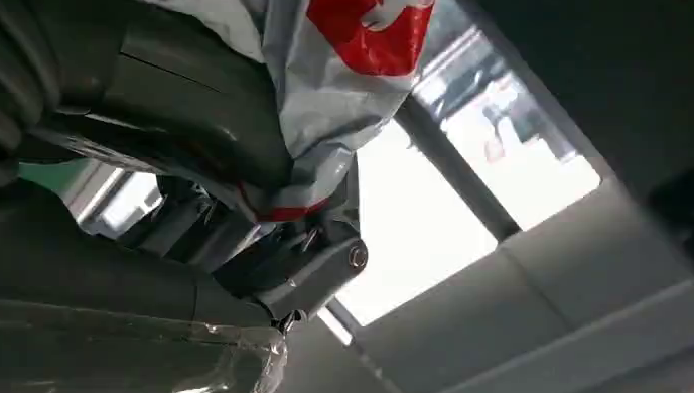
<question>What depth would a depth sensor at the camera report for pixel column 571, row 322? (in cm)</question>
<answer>about 206 cm</answer>
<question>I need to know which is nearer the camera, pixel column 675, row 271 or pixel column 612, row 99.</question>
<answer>pixel column 612, row 99</answer>
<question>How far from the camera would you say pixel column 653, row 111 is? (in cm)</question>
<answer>about 25 cm</answer>
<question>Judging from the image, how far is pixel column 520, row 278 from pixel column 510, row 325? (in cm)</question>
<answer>about 25 cm</answer>
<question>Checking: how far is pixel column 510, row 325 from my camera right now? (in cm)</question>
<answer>about 220 cm</answer>
